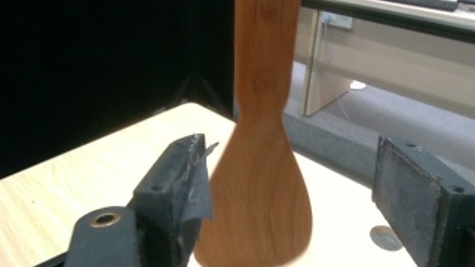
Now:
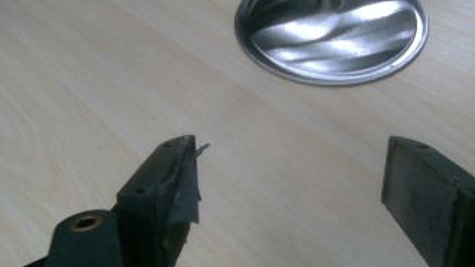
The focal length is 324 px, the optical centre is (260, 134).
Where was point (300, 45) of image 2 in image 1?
out of view
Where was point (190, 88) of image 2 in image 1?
out of view
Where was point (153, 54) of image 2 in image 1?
out of view
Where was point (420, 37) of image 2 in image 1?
out of view
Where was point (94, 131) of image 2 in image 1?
out of view
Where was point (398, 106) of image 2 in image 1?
out of view
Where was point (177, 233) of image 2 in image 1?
on the gripper
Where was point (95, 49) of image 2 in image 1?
out of view
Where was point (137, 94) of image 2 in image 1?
out of view
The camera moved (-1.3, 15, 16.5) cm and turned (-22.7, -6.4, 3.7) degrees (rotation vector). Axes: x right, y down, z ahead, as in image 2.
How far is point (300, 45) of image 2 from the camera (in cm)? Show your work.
In image 1: out of view, so can't triangulate
Estimated depth ~ 23.4 cm
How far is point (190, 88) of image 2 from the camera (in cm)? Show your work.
In image 1: out of view, so can't triangulate
Estimated depth ~ 22.4 cm
